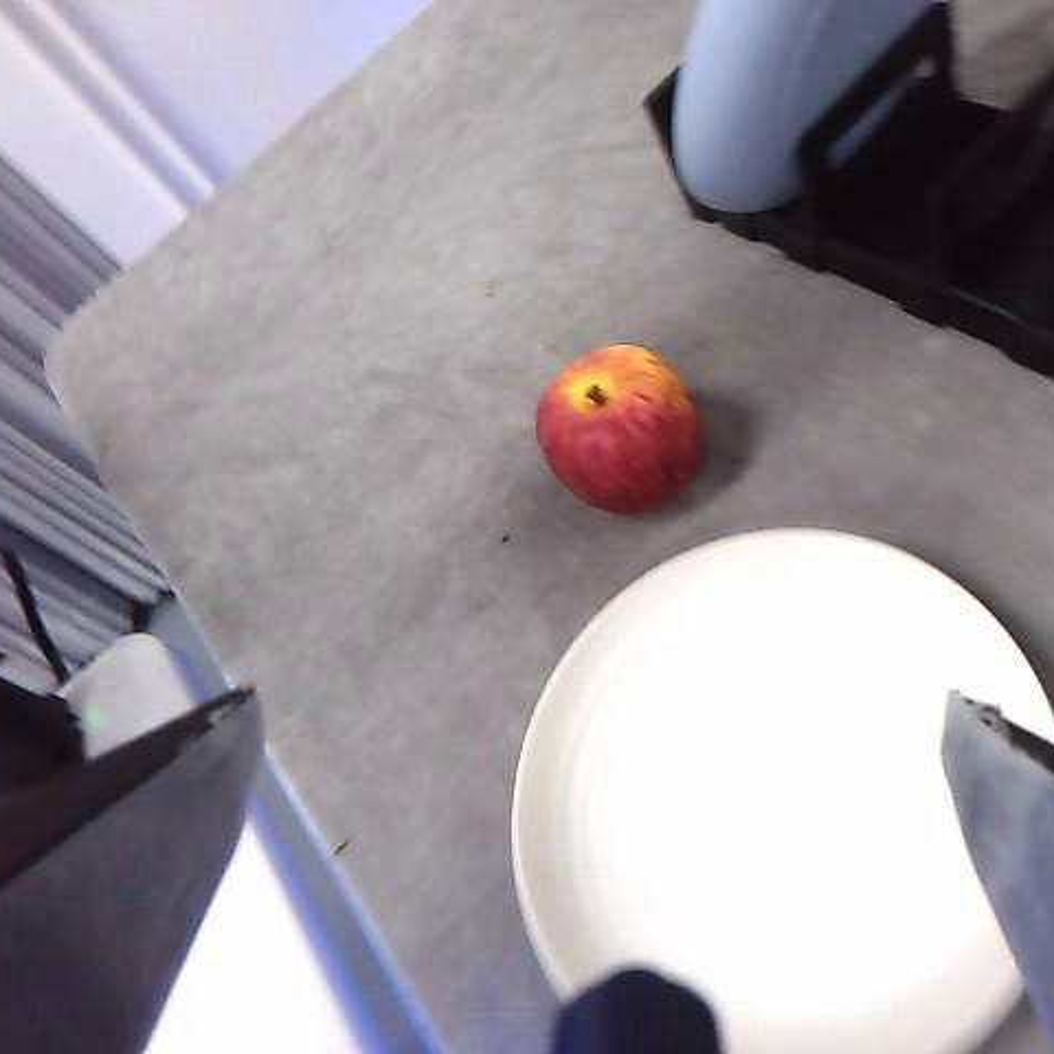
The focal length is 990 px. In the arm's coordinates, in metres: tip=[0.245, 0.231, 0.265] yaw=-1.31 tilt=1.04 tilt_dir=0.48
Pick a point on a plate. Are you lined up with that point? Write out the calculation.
Plate: pixel (785, 789)
Spot straight below the gripper: (873, 1029)
Error right in the image ≈ -0.021 m
Error up in the image ≈ 0.083 m
Image right, in the arm's axes = (cos(yaw), sin(yaw)) = (cos(-1.31), sin(-1.31)) = (0.258, -0.966)
Image up, in the arm's axes = (-sin(yaw), cos(yaw)) = (0.966, 0.258)
Move = error right * image right + error up * image up = -0.021 * (0.258, -0.966) + 0.083 * (0.966, 0.258) = (0.075, 0.042) m
Target = tip + move = (0.245, 0.231) + (0.075, 0.042) = (0.320, 0.273) m
Distance to move = sqrt(0.075^2 + 0.042^2) = 0.086 m
Lined up (within 0.02 m)? 0.086 >= 0.02, so no
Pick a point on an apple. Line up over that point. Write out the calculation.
Apple: pixel (622, 427)
Spot straight below the gripper: (873, 1029)
Error right in the image ≈ -0.066 m
Error up in the image ≈ 0.226 m
Image right, in the arm's axes = (cos(yaw), sin(yaw)) = (cos(-1.31), sin(-1.31)) = (0.258, -0.966)
Image up, in the arm's axes = (-sin(yaw), cos(yaw)) = (0.966, 0.258)
Move = error right * image right + error up * image up = -0.066 * (0.258, -0.966) + 0.226 * (0.966, 0.258) = (0.201, 0.122) m
Target = tip + move = (0.245, 0.231) + (0.201, 0.122) = (0.446, 0.353) m
Distance to move = sqrt(0.201^2 + 0.122^2) = 0.235 m
Lined up before the move (within 0.02 m)? 0.235 >= 0.02, so no
